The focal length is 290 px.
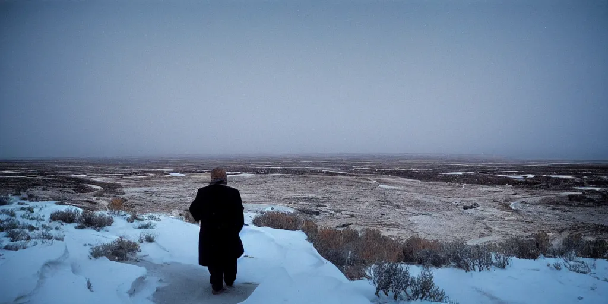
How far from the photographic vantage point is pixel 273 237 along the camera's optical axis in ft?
21.8

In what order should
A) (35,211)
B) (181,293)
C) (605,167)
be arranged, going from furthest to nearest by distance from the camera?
(605,167), (35,211), (181,293)

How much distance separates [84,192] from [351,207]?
1820 centimetres

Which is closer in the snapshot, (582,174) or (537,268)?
(537,268)

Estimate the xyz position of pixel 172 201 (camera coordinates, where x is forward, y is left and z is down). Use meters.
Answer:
(17.02, 7.70, 2.90)

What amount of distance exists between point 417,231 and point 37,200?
1669 centimetres

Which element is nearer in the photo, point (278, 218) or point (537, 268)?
point (537, 268)

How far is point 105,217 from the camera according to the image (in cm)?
672

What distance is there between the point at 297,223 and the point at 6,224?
6304 mm

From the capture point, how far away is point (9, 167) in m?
52.0

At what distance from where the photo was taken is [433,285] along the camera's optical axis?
3.96m

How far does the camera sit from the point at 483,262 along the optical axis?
16.8 ft

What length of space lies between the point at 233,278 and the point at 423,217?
11422mm

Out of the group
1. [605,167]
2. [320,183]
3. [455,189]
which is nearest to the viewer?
[455,189]

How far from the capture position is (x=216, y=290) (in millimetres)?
3934

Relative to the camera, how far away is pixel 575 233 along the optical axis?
34.4ft

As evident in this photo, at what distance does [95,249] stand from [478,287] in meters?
5.96

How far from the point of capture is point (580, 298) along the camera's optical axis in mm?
3918

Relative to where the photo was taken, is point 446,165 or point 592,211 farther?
point 446,165

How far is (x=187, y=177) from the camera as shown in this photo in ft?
106

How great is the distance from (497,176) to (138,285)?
38.0 m

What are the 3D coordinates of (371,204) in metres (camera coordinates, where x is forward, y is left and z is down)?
(16.77, -3.89, 3.03)

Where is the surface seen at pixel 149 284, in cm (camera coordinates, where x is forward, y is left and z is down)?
(410, 218, 187)
